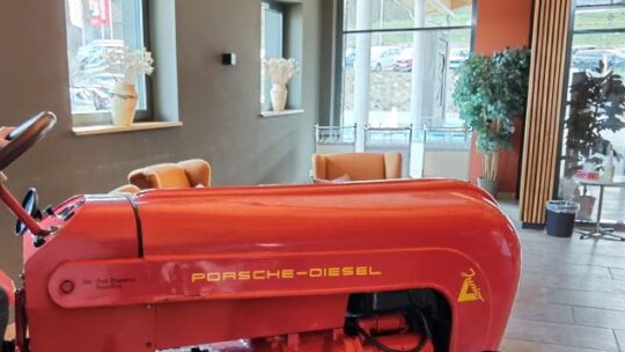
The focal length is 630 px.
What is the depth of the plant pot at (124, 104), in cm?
446.5
